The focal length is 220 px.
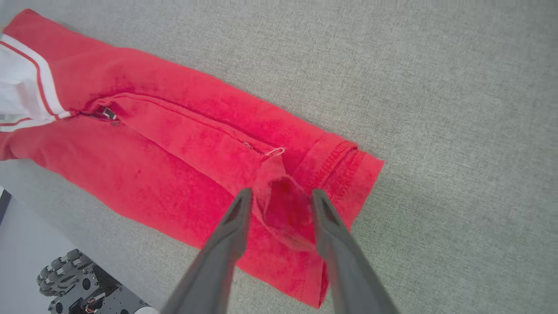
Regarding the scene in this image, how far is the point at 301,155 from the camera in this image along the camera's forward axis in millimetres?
151

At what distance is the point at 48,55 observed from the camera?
0.229 metres

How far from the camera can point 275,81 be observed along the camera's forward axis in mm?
175

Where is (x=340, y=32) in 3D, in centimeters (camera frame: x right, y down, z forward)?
(5.1, -10.0, 17.1)

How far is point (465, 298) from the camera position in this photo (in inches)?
5.14

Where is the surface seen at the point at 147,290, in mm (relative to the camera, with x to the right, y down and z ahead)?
(-117, 120, 187)

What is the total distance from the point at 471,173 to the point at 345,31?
5.47 inches

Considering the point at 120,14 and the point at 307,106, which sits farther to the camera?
the point at 120,14

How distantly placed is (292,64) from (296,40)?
0.90 inches

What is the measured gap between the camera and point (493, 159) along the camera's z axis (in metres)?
0.137

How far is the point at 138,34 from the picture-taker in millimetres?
220

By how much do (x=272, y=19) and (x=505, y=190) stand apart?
21.7cm

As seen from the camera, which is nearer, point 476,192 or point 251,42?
point 476,192

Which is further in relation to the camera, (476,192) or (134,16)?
(134,16)

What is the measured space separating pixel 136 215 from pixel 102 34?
21.1 cm

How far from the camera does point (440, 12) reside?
0.161 m

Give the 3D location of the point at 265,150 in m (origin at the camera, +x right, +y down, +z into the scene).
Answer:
(-0.009, -0.004, 0.153)

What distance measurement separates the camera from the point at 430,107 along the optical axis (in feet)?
0.490

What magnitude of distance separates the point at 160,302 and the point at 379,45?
281mm

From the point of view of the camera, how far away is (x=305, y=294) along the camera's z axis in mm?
149

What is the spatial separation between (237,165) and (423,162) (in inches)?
5.09
